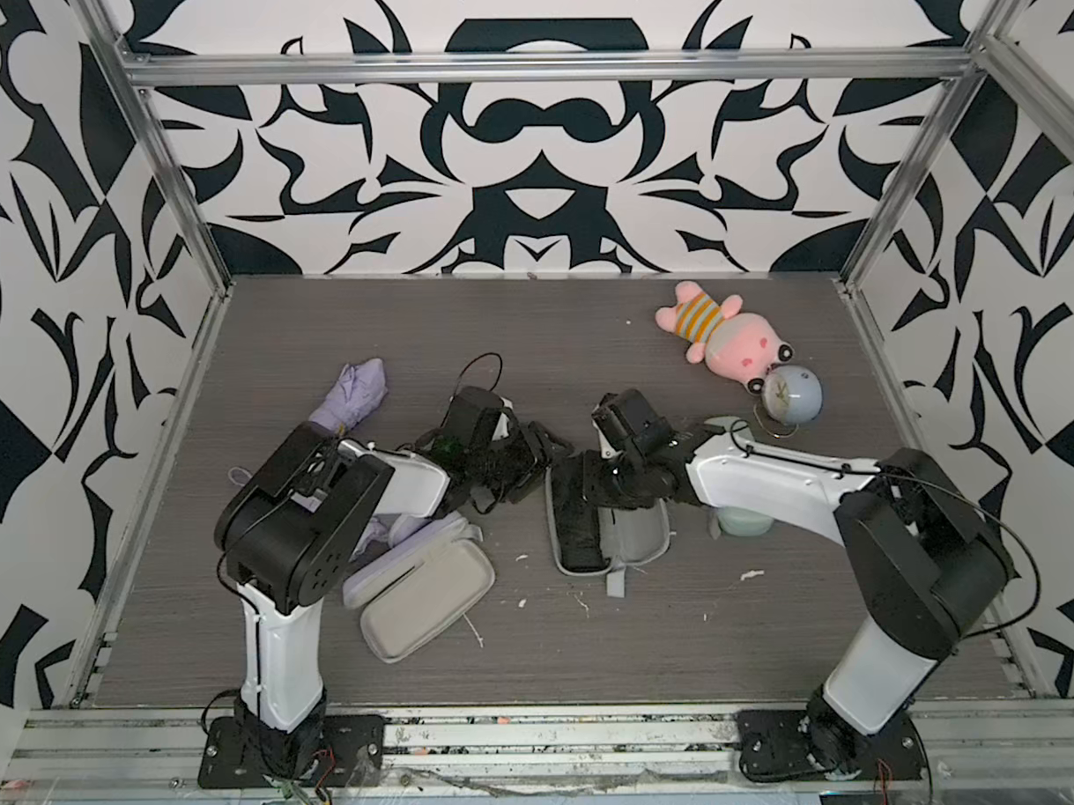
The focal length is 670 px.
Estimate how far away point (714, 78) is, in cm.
98.8
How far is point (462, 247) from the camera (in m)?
1.222
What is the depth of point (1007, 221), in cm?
90.0
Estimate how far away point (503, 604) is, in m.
0.861
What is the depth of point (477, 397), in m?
0.806
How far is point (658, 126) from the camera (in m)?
1.052
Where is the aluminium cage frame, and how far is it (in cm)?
(67, 748), 77.3 cm
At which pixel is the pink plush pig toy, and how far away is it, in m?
(744, 348), 1.048 m
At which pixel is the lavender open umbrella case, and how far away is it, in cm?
(442, 588), 85.8 cm
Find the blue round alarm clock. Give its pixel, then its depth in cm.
(791, 395), 97.4 cm
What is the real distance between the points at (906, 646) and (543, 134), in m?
0.822
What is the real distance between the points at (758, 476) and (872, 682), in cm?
20.8
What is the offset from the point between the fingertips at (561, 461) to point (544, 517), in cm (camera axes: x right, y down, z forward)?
-2.6, 7.0, -3.7
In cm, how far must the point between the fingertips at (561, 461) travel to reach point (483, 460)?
16.4
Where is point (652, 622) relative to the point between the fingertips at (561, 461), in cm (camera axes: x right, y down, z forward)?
10.7, 18.4, -10.9
